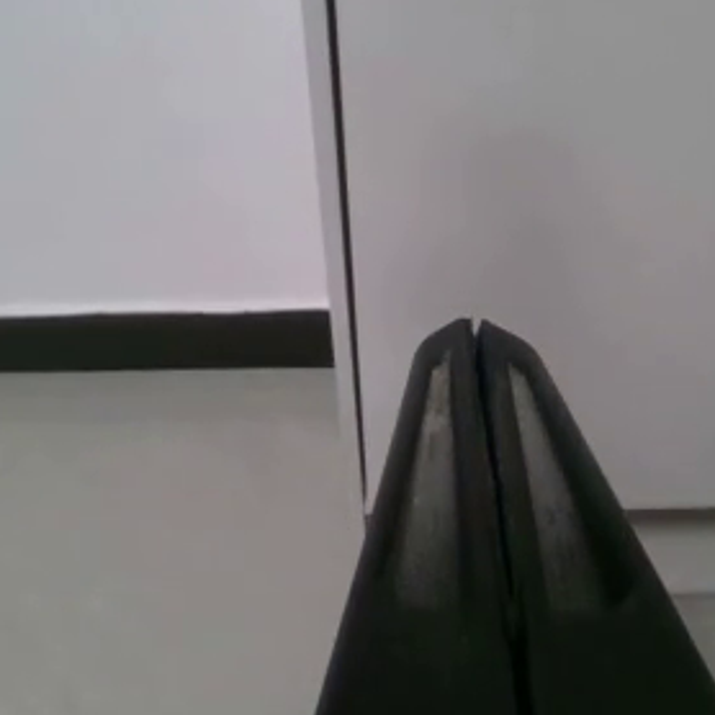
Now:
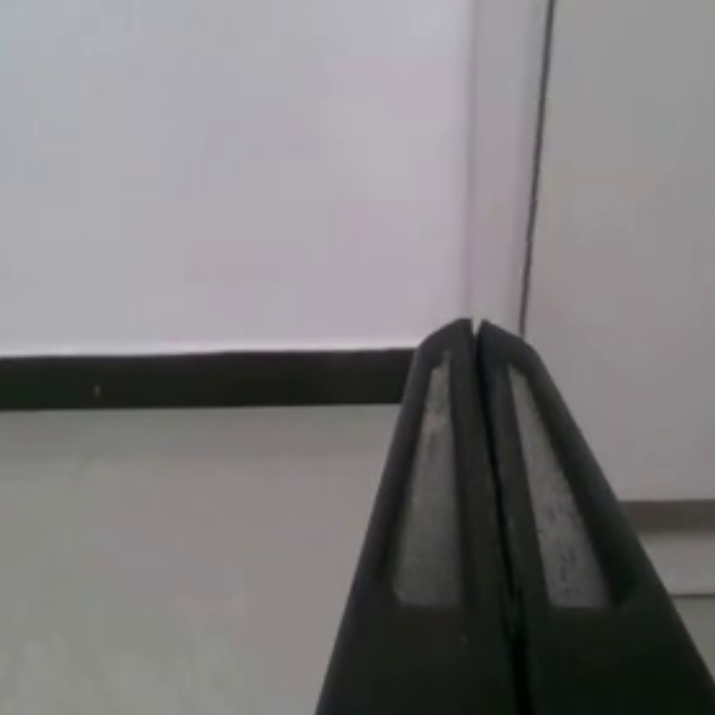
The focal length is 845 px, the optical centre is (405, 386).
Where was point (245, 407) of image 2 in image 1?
[115, 373]
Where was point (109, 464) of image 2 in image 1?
out of view
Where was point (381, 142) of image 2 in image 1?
[233, 81]
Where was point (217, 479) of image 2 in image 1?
[76, 458]
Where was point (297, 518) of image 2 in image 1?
[159, 503]
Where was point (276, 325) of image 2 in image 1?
[139, 285]
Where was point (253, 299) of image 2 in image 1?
[109, 258]
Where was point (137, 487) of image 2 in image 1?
out of view
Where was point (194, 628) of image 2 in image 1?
[34, 631]
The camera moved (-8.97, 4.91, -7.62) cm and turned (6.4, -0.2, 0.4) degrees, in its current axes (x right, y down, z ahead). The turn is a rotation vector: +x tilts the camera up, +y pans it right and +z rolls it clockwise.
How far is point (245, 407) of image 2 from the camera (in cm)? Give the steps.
Match in image 1: (115, 373)
Lens distortion: small
With the camera's turn undone = (115, 373) rotated by (-6.4, 0.2, -0.4) degrees = (117, 470)
Disparity in x = 117 - 245 = -128 px
Pixels from centre = 117 - 405 = -288 px
Depth = (focal length * move right - pixels from centre * move ahead) / disparity = (845 * (-8.97) - (-288) * (-7.62)) / (-128) = (-7579.65 - 2194.56) / (-128) = -9774.21 / (-128) = 76.4 cm
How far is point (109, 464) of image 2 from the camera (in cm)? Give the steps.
Match in image 1: out of view, so can't triangulate
Estimated depth ≈ 71.9 cm
